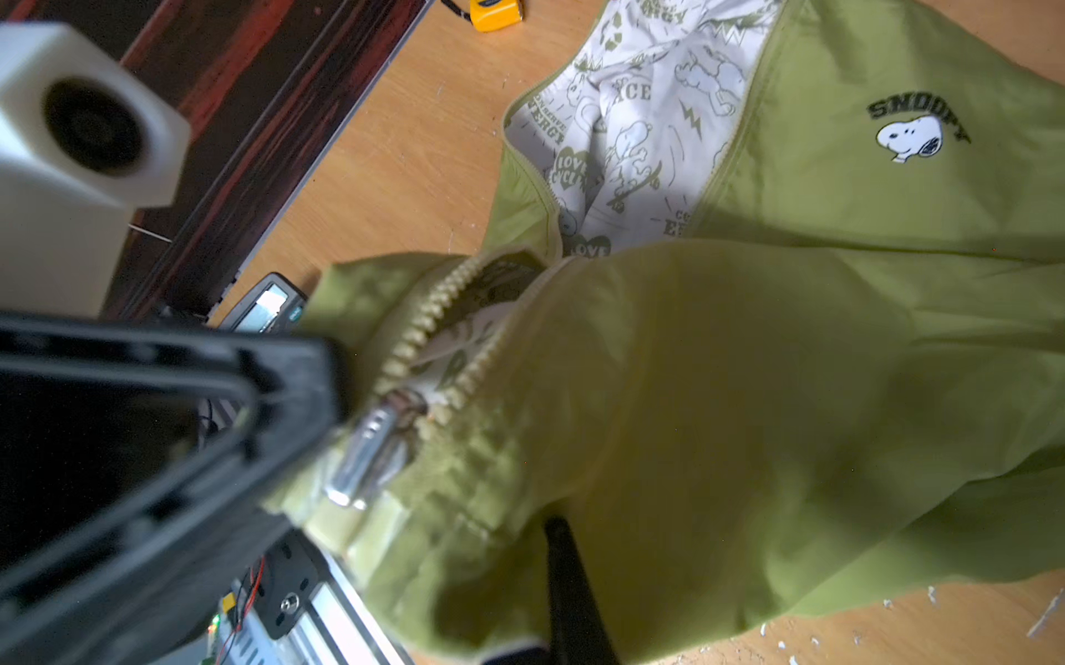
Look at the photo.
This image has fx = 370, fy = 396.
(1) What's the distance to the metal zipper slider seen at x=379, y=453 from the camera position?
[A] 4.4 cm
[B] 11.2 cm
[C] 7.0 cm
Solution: [C] 7.0 cm
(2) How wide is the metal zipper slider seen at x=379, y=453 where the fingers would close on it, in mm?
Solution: 11 mm
